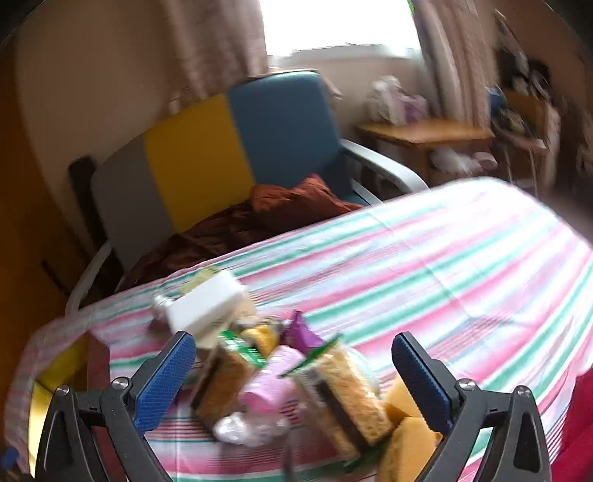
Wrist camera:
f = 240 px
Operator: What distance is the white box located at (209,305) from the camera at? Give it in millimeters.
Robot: 253 mm
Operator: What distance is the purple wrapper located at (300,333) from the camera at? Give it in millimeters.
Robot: 234 mm
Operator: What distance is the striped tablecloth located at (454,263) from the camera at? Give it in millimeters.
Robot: 300 mm
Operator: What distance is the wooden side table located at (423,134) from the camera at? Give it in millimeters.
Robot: 799 mm
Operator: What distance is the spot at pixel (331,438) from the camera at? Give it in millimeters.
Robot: 138 mm
